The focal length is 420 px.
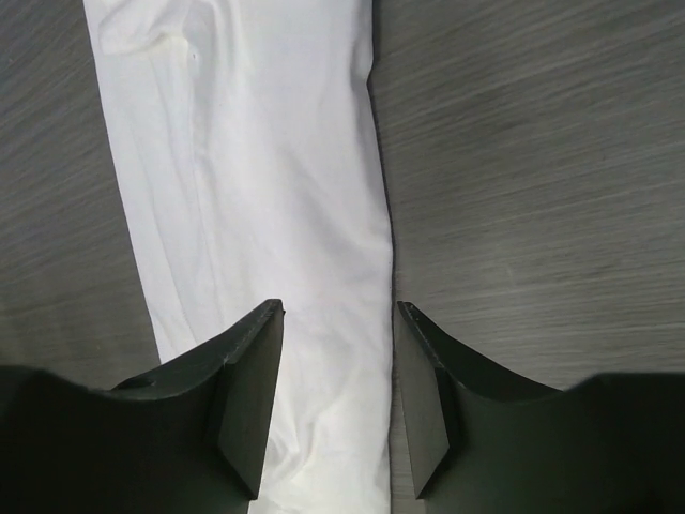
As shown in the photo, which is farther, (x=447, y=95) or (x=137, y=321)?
(x=137, y=321)

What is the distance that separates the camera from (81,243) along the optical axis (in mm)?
379

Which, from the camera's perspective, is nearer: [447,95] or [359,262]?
[447,95]

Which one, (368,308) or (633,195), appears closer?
(633,195)

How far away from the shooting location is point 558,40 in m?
0.18

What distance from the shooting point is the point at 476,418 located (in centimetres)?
5.7

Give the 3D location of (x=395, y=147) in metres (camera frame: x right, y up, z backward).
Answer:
(0.028, 0.060, -0.228)

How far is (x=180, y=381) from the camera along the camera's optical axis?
0.238 feet

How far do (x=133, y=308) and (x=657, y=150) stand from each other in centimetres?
39.1

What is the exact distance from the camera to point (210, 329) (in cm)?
33.6

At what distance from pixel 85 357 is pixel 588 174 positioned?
480mm

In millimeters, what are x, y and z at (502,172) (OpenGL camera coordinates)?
(79, 42, -209)

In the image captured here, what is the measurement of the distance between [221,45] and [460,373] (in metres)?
0.23

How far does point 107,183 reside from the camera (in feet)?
1.11

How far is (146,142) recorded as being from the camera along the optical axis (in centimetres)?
30.1

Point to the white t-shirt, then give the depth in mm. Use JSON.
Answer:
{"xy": [257, 161], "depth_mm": 260}

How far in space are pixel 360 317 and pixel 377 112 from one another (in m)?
0.13

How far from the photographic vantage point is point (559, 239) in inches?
8.14
